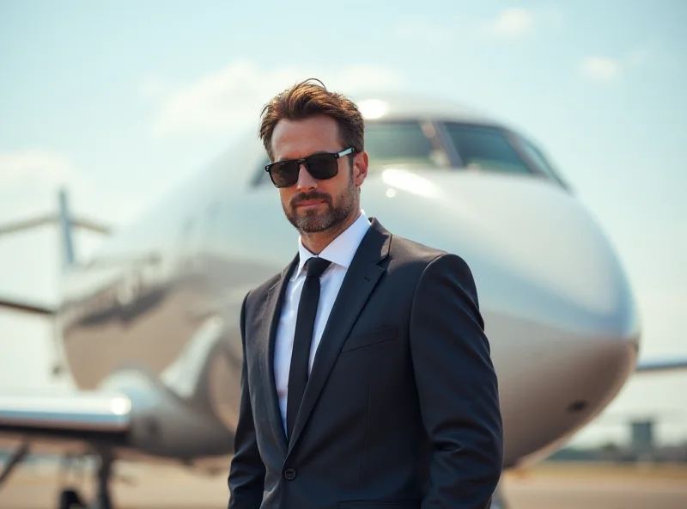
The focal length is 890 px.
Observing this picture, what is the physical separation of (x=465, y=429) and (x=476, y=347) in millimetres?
231

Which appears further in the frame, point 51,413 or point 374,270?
point 51,413

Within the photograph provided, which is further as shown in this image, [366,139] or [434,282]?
[366,139]

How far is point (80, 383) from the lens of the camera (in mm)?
13055

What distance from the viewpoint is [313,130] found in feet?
8.67

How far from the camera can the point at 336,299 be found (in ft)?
8.35

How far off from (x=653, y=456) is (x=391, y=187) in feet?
186

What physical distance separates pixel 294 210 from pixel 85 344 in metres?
10.4

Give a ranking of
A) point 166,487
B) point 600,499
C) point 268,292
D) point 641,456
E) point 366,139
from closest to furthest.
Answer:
point 268,292
point 366,139
point 600,499
point 166,487
point 641,456

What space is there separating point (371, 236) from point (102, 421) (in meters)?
7.27

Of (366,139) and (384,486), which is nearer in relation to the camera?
(384,486)

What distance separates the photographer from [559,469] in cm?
5284

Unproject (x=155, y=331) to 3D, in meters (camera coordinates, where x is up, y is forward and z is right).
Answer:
(-0.79, 9.15, -1.93)

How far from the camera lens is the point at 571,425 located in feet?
16.6

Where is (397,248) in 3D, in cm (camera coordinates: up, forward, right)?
(2, 262, 16)

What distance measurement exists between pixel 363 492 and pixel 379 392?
27 cm

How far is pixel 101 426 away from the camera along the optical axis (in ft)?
30.4

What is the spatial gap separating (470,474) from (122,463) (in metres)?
11.5

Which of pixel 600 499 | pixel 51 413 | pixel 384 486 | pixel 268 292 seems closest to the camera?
pixel 384 486

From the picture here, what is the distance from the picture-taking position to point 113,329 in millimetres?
10883

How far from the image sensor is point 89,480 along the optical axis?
1439cm

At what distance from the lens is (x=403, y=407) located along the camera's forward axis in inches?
95.2

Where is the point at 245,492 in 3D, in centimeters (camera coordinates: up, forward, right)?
(-77, 291, -32)
